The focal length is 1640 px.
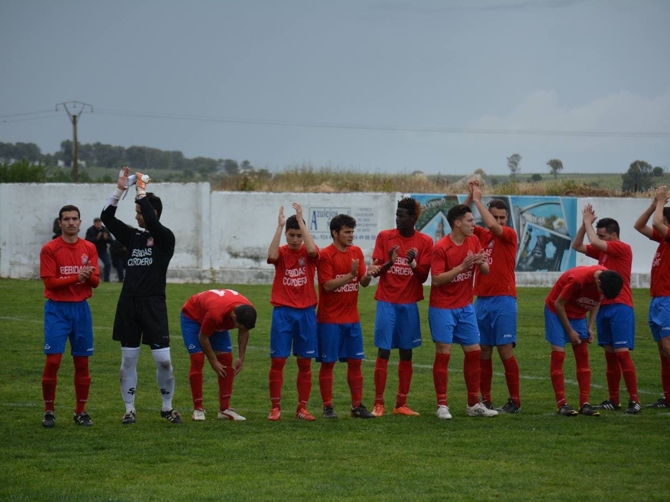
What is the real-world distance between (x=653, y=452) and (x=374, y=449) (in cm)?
244

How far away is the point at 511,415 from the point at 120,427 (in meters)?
4.27

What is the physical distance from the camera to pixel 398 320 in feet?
59.0

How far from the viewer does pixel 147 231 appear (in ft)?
56.8

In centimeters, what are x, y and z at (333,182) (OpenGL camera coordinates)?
(-9, 319, -7575)

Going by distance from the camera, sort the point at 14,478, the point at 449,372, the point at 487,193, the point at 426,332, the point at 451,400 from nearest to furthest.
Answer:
1. the point at 14,478
2. the point at 451,400
3. the point at 449,372
4. the point at 426,332
5. the point at 487,193

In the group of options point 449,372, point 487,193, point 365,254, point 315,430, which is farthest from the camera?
point 487,193

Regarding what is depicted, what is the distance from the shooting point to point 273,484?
12.4m

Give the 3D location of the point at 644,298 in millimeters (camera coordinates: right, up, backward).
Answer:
(8860, -1369, -47009)

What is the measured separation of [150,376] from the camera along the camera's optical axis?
22.9m

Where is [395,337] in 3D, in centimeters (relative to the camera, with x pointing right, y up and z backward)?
(67, -96, -1808)

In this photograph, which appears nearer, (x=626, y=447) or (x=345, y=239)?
(x=626, y=447)

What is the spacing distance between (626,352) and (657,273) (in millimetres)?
1331

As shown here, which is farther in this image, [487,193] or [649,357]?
[487,193]

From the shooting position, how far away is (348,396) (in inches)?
806

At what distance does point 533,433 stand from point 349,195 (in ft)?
129

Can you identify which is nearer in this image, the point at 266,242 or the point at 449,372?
the point at 449,372

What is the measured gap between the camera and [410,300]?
58.9ft

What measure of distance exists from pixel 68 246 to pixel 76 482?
16.9ft

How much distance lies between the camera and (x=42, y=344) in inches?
1085

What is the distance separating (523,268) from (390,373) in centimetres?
3176

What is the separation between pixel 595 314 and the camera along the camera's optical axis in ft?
60.0

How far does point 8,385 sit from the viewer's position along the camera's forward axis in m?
21.0
